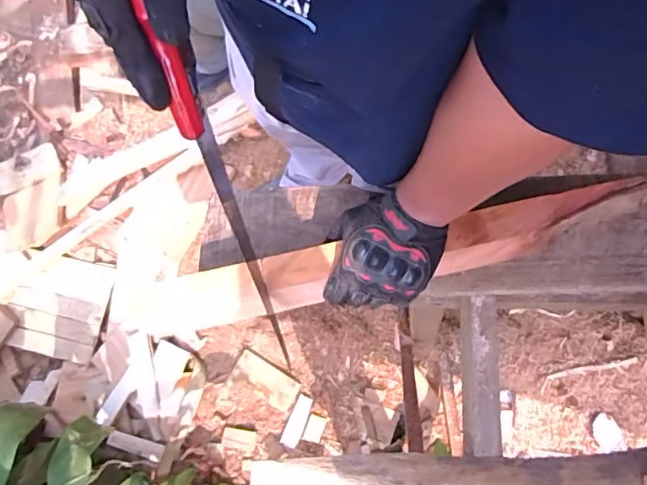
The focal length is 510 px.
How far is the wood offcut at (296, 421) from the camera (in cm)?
123.7
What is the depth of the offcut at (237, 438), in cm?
126.1
